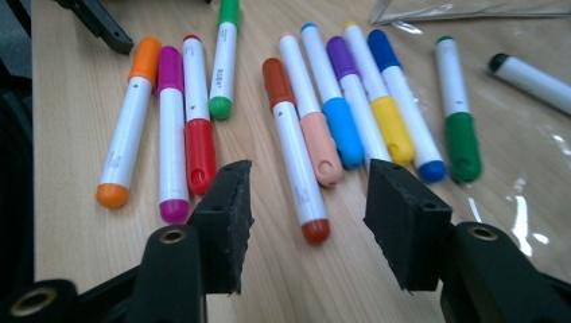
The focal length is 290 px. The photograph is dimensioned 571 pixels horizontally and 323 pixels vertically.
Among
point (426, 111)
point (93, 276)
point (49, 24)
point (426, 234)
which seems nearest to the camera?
point (426, 234)

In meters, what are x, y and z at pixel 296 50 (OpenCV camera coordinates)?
(0.009, -0.082, 0.217)

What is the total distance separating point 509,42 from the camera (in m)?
0.257

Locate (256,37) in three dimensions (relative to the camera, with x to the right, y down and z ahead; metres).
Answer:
(-0.024, -0.105, 0.246)

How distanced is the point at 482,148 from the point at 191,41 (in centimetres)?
21.7

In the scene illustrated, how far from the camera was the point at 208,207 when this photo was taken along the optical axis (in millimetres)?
71

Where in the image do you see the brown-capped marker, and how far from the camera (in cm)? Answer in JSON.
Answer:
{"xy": [294, 144], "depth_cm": 16.9}

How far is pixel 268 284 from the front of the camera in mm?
143

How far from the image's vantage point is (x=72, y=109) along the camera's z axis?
0.196m

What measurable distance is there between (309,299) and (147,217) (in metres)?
0.095

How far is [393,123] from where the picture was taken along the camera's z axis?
18.2 centimetres

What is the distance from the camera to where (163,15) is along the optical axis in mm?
257

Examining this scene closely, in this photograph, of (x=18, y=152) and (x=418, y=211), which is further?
(x=18, y=152)

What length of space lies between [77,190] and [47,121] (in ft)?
0.202

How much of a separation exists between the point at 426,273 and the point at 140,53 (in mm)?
216

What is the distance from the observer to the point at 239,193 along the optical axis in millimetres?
82

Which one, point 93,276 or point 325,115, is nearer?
point 93,276

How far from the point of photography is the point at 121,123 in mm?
173
